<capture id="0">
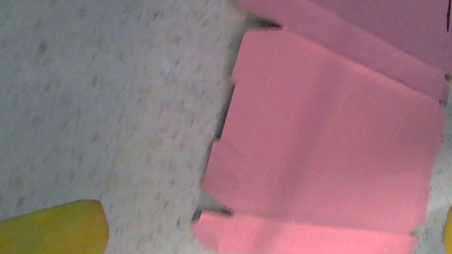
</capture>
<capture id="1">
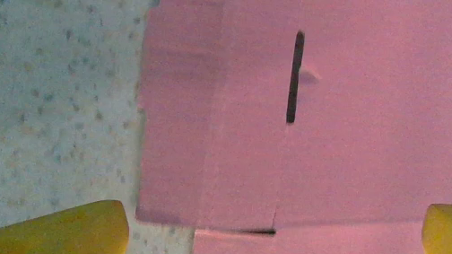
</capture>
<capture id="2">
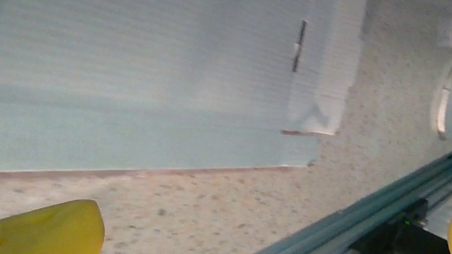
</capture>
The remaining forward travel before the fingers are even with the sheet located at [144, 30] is 106 millimeters.
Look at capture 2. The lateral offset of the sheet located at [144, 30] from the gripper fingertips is 67 millimeters left.
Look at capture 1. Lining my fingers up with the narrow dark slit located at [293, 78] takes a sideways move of 8 millimeters right.
